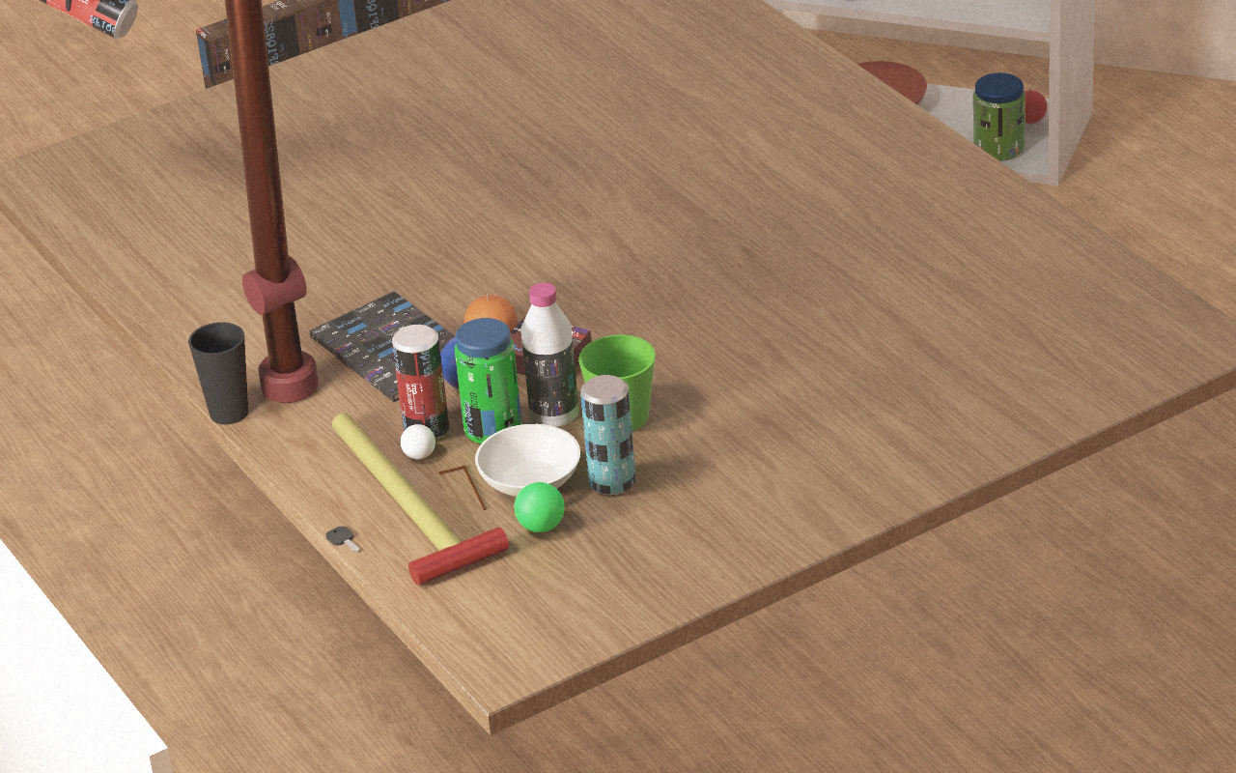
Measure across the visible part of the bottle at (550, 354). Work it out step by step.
Physical size ≈ 5.7 cm
Edge pixels: (523, 357), (573, 352)
Size in the image = √((573 − 523)² + (357 − 352)²) = 50 px
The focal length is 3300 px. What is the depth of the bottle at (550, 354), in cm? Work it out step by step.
Distance = focal length × physical size ÷ size in the image = 3300 × 5.7 ÷ 50 = 376.2 cm
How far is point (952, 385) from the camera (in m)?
3.81
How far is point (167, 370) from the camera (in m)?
3.94
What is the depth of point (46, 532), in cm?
501.6
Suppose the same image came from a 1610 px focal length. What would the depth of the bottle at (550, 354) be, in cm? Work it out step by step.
Distance = focal length × physical size ÷ size in the image = 1610 × 5.7 ÷ 50 = 183.5 cm
